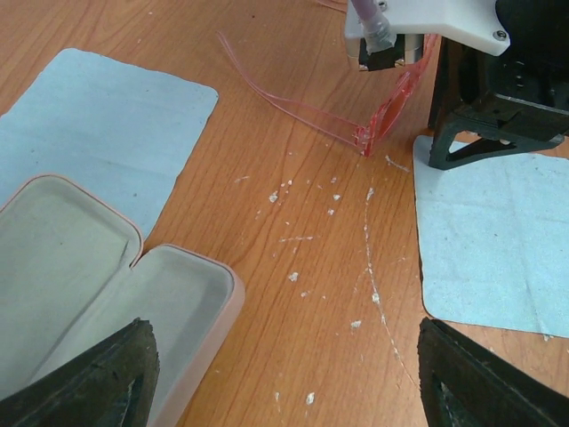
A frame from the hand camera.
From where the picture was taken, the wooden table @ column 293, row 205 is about 24 cm away.
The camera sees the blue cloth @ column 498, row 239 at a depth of 24 cm.
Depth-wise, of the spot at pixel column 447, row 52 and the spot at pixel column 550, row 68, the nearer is the spot at pixel column 550, row 68.
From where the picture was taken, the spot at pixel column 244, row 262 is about 22 cm away.
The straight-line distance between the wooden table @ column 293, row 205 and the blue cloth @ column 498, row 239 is 14 cm.
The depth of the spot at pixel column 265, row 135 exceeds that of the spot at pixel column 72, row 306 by 6 cm.
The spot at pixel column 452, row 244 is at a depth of 23 cm.
